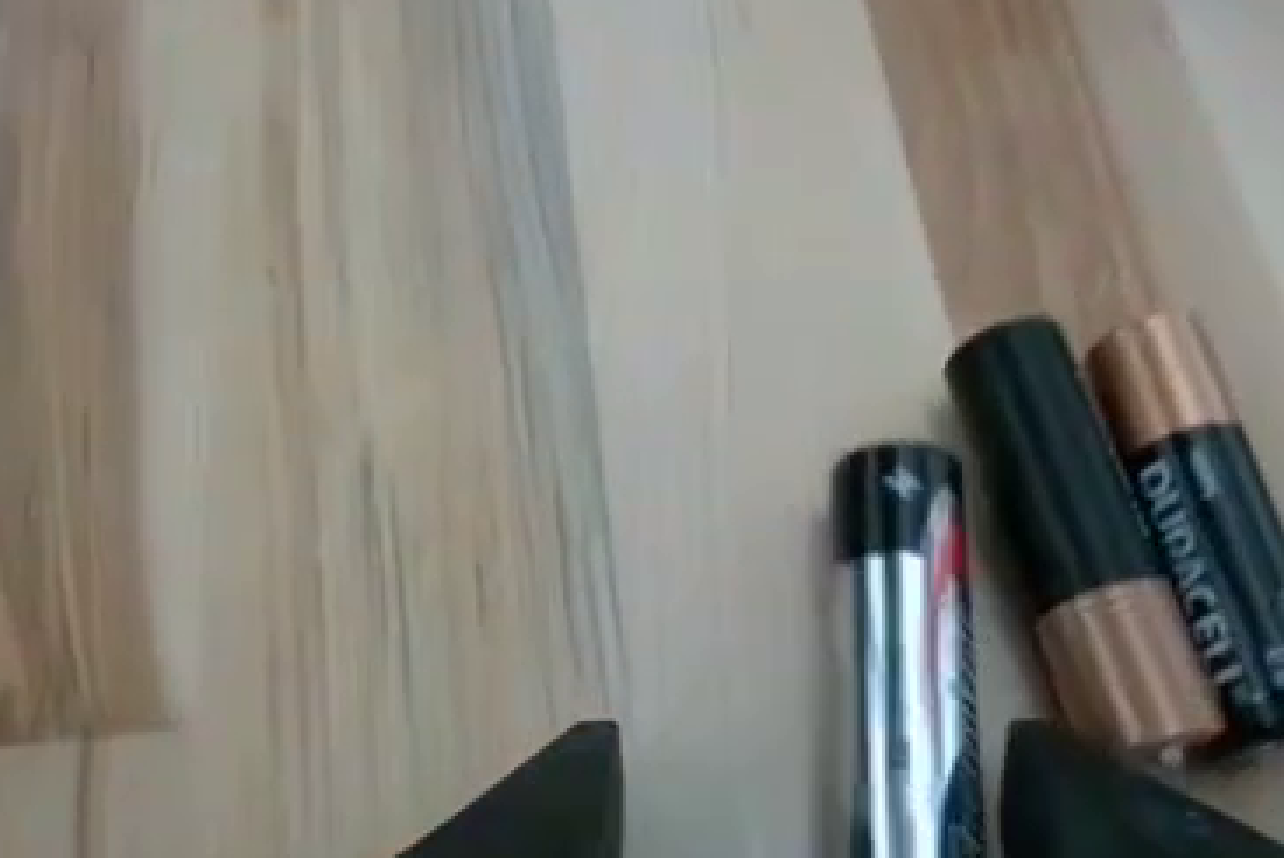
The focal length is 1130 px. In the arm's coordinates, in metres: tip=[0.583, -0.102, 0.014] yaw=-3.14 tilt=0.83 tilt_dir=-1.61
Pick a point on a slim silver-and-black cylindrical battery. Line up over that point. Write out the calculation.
Slim silver-and-black cylindrical battery: at (911, 688)
Going straight down, the gripper lands at: (803, 788)
Offset right in the picture ≈ 0.009 m
Offset up in the picture ≈ 0.006 m
Picture right, in the arm's axes = (cos(yaw), sin(yaw)) = (cos(-3.14), sin(-3.14)) = (-1.000, -0.002)
Picture up, in the arm's axes = (-sin(yaw), cos(yaw)) = (0.002, -1.000)
Move = offset right × picture right + offset up × picture up = 0.009 × (-1.000, -0.002) + 0.006 × (0.002, -1.000) = (-0.009, -0.006) m
New position = tip + move = (0.583, -0.102) + (-0.009, -0.006) = (0.574, -0.108) m
Length of the move = √((-0.009)² + (-0.006)²) = 0.011 m
Lined up before the move (within 0.02 m)? 0.011 < 0.02, so yes
